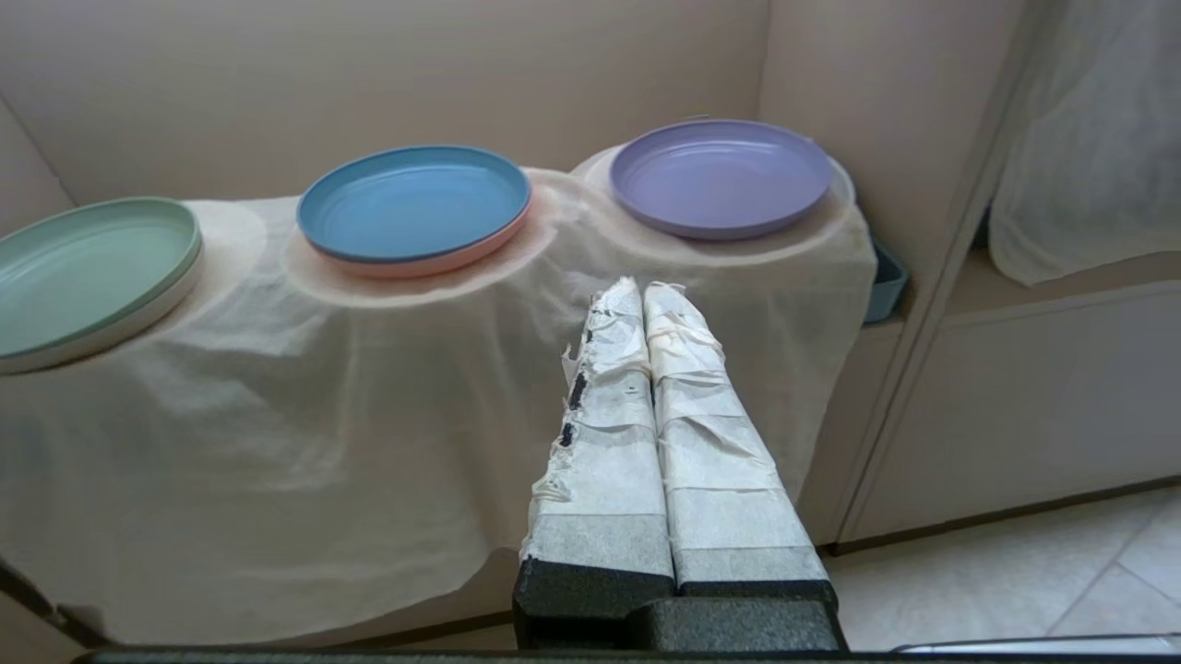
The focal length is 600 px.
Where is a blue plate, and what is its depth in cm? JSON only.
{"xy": [416, 201], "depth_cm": 54.4}
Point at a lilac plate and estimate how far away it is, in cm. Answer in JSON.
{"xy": [715, 178], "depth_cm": 56.6}
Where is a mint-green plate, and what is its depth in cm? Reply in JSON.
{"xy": [92, 264], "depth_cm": 48.9}
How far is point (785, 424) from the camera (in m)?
0.53
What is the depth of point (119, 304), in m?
0.44
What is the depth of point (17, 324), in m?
0.44
